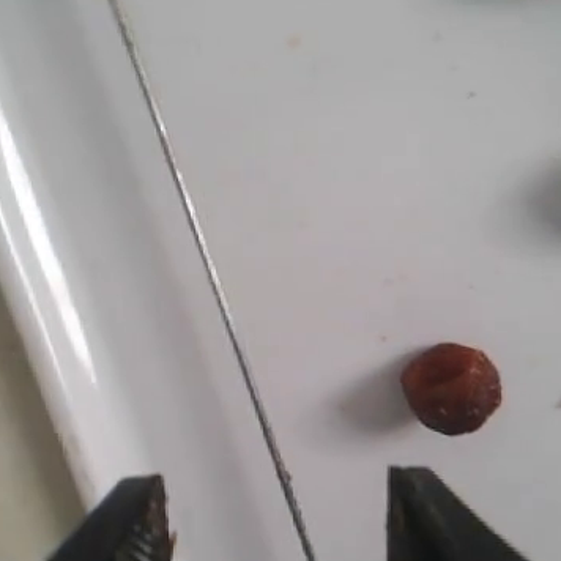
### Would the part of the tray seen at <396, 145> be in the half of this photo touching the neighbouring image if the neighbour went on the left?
no

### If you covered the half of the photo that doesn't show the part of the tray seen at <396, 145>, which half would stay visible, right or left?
right

